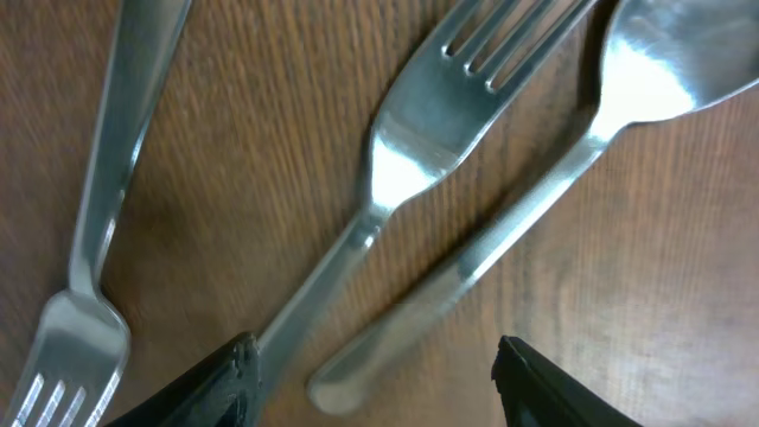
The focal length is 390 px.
Image-frame vertical shift to point the fingers at the fork at pixel x=414, y=131 = up
EE-frame delta to the tablespoon at pixel x=664, y=59 (cm) = right 7.0, up 6.6 and forward 2.8
distance camera to the fork at pixel x=414, y=131 (cm) = 9.9
